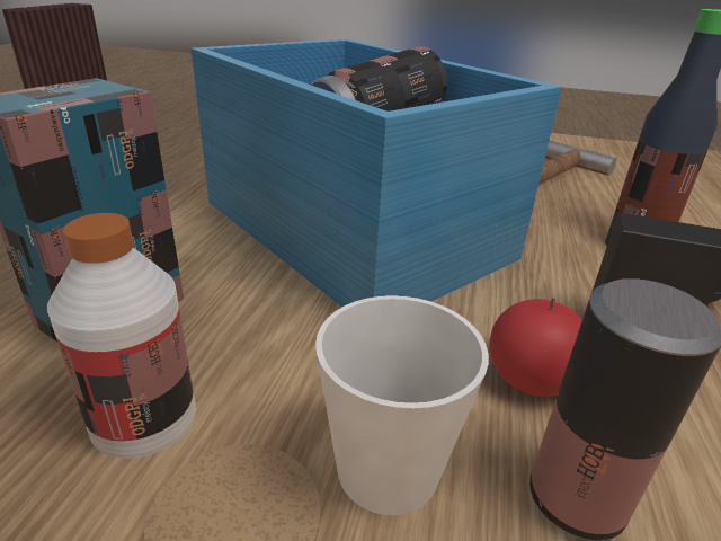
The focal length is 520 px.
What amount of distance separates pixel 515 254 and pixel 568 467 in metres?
0.289

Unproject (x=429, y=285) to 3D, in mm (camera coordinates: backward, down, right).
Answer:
(-443, 13, 59)

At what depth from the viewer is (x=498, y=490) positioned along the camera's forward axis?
295mm

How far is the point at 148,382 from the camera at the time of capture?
281 millimetres

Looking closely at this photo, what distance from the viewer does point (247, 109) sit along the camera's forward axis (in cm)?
46.9

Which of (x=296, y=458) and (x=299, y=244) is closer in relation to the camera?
(x=296, y=458)

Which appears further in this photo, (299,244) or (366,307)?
(299,244)

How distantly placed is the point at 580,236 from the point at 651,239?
0.220 meters

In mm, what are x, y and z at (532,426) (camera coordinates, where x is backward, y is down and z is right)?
(-337, 102, 112)

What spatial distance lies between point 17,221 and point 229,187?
0.787ft

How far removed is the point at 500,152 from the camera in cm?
42.4

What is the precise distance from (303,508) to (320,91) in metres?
0.281

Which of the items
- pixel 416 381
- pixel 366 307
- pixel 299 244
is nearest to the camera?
pixel 366 307

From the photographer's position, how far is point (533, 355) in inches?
12.91

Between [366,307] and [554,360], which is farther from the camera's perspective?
[554,360]

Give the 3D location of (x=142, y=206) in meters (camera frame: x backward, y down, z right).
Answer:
(-0.376, -0.046, -0.159)

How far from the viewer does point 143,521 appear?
0.886 ft

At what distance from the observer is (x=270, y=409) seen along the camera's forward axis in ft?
1.114

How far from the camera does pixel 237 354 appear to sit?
384mm

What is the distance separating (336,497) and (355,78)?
1.047ft

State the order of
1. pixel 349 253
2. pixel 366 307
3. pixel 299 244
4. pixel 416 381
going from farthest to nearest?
pixel 299 244, pixel 349 253, pixel 416 381, pixel 366 307

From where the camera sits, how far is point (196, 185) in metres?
0.654

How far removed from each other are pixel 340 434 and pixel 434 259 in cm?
21.0
